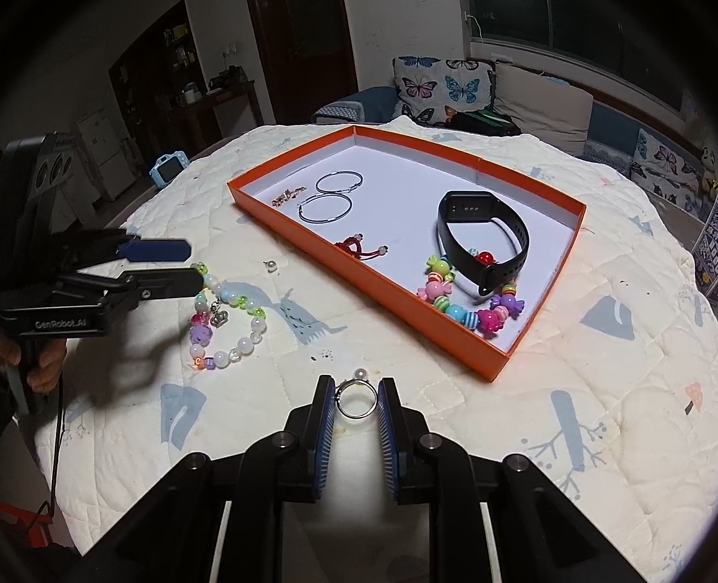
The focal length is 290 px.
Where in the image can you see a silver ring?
[356,398]

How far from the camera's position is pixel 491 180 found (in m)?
0.252

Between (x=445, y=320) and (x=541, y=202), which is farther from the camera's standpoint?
(x=541, y=202)

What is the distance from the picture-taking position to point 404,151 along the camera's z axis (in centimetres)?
31.3

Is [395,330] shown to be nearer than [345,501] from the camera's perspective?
No

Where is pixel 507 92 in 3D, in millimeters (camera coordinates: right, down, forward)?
(855, -1167, 1217)

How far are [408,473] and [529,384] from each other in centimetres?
9.5

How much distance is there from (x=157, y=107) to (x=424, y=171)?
14.101 ft

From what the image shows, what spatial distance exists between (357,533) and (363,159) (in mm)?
352

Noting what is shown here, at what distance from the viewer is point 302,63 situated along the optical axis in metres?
1.790

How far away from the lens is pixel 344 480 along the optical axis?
108 mm

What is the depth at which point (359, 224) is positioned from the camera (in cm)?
23.5

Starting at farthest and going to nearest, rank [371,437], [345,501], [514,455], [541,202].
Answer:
[541,202]
[371,437]
[345,501]
[514,455]

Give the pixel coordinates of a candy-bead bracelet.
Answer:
(470, 308)

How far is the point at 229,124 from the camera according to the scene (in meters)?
2.419

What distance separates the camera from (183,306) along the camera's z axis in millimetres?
196

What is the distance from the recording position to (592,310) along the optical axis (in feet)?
0.481

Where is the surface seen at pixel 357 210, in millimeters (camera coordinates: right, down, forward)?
(-1, -72, 249)

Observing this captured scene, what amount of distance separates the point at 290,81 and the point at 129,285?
2606 mm
